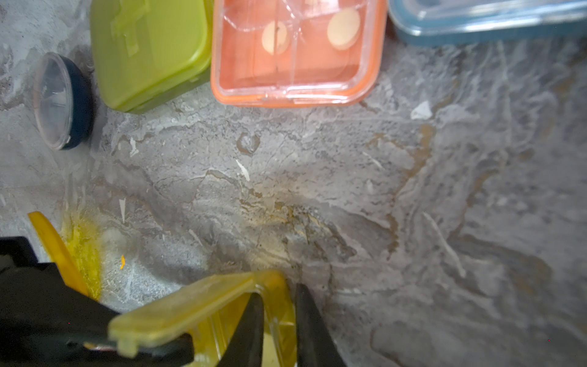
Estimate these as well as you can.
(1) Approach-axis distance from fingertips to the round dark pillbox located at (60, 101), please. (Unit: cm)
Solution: 12.0
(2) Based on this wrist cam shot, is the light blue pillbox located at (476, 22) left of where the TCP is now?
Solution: no
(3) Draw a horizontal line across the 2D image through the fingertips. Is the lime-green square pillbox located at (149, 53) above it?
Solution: yes
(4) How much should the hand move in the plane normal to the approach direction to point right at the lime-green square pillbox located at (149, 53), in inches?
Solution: left 2.8, up 3.8
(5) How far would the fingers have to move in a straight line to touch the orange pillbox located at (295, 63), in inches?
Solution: 3.7
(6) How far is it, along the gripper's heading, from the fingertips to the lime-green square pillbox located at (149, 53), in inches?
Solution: 2.4
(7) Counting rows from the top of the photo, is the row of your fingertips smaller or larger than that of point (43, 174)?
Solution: larger
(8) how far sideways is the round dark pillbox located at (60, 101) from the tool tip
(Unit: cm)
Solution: left 19.0
